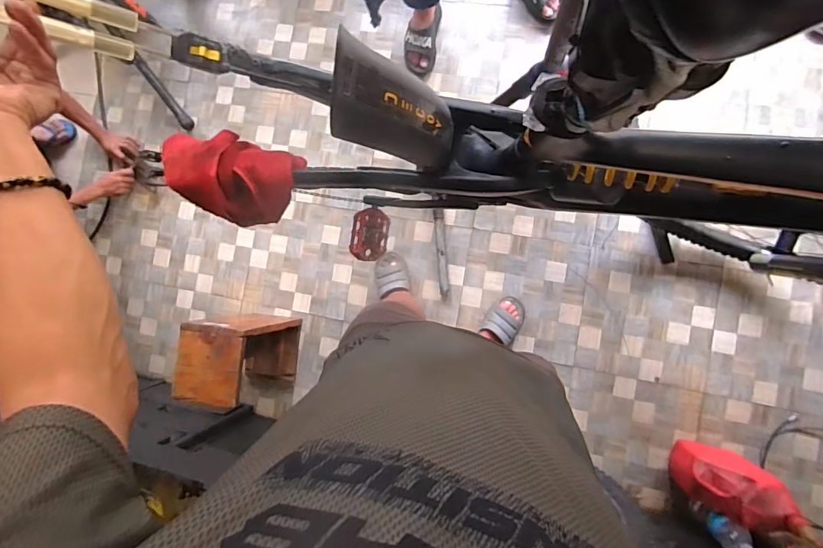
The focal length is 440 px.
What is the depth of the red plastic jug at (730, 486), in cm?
123.1
